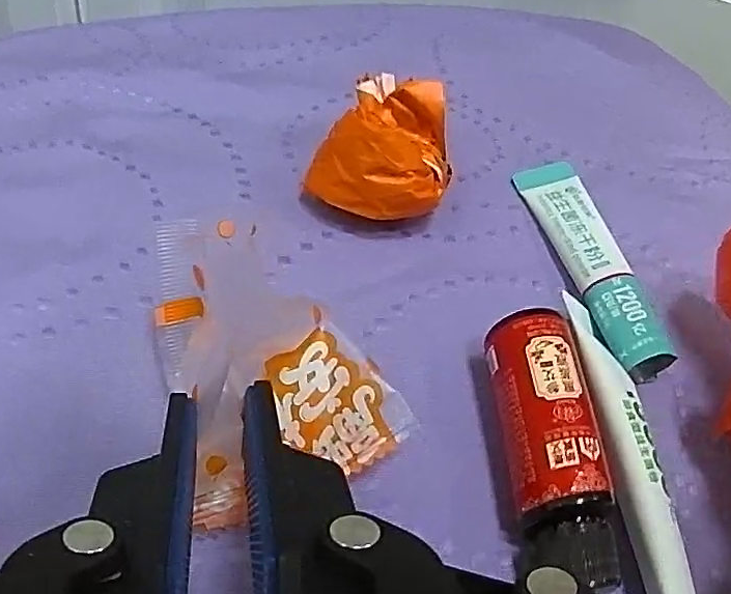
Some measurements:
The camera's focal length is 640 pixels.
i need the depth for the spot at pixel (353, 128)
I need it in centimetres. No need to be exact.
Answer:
About 19 cm.
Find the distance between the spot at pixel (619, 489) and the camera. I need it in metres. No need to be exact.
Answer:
About 0.14 m.
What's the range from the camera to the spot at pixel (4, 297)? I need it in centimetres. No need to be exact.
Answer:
About 16 cm.
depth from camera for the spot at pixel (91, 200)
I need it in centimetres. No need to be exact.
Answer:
About 20 cm.
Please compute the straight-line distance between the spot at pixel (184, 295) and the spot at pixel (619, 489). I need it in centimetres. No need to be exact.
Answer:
About 12 cm.
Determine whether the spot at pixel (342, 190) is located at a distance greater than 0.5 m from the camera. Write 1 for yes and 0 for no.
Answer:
0
